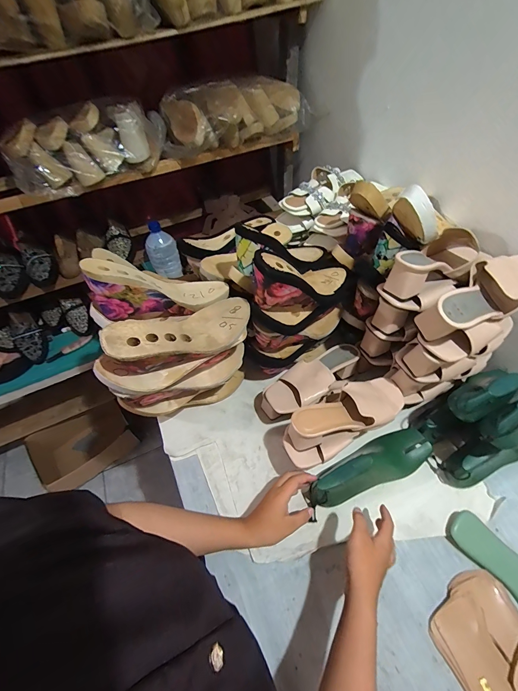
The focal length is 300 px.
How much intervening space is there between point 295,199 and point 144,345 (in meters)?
0.532

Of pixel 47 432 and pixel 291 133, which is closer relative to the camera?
pixel 291 133

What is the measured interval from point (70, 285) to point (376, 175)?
0.890 meters

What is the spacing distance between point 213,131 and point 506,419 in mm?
832

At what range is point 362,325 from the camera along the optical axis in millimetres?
663

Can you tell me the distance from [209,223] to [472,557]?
1079 mm

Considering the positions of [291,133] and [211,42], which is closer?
[211,42]

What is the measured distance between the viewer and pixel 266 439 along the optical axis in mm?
632

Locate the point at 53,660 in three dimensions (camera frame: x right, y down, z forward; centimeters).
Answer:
(-11.5, 17.7, 17.6)

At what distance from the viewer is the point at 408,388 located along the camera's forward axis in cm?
57.4

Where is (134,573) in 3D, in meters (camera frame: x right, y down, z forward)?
(-0.095, 0.175, 0.238)

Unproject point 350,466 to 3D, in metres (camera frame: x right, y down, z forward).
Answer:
(0.158, 0.207, 0.517)

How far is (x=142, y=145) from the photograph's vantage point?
2.323ft

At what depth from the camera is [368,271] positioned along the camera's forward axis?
628 mm

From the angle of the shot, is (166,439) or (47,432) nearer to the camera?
(166,439)

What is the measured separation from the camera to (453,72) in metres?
0.560

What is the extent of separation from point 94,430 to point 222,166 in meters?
1.257

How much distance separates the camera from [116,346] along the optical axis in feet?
1.340

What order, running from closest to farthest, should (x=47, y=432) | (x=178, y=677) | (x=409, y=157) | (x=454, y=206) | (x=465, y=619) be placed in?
(x=178, y=677)
(x=465, y=619)
(x=454, y=206)
(x=409, y=157)
(x=47, y=432)

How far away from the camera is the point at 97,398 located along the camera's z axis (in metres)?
1.340

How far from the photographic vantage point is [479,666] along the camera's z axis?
1.372ft

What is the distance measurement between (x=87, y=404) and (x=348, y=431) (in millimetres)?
1185

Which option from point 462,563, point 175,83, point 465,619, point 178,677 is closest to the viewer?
point 178,677
